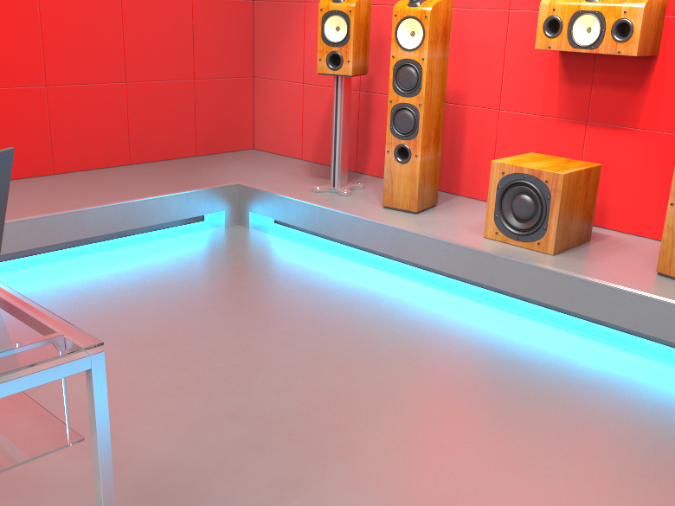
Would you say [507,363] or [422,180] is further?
[422,180]

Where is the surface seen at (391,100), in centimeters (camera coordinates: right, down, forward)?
(27, -75, 383)

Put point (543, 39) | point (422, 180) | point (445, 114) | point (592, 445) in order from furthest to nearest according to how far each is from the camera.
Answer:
point (445, 114)
point (422, 180)
point (543, 39)
point (592, 445)

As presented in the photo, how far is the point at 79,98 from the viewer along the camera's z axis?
14.7 ft

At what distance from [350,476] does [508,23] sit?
2.68m

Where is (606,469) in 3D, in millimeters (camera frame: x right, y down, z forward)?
(775, 624, 2184)

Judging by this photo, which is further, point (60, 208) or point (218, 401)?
point (60, 208)

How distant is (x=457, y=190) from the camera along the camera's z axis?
14.2 ft

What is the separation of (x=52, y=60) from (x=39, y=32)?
0.53ft

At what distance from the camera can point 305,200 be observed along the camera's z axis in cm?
410

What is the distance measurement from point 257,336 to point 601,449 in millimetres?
1348

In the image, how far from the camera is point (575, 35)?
3454 millimetres

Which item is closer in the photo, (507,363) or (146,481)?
(146,481)

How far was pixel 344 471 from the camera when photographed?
213 cm

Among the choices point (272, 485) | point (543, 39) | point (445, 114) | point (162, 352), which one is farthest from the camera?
point (445, 114)

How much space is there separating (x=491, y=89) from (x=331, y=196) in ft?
3.35

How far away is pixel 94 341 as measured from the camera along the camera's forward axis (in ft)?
4.18

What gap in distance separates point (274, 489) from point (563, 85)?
2.60 metres

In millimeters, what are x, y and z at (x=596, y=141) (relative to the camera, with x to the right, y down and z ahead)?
(1256, -540, 3713)

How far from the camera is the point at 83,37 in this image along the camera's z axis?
4.42 meters

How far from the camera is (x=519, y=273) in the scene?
3.23 meters

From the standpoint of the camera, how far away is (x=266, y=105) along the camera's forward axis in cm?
534

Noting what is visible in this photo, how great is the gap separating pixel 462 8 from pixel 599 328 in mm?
1901
